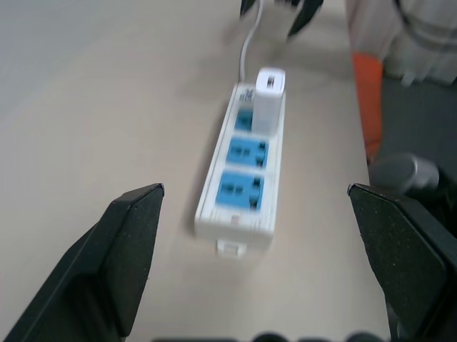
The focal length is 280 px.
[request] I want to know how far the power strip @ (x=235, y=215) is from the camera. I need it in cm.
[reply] 20.0 centimetres
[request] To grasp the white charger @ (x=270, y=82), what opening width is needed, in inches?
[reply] 0.8 inches
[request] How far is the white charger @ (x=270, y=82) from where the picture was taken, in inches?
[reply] 8.9 inches
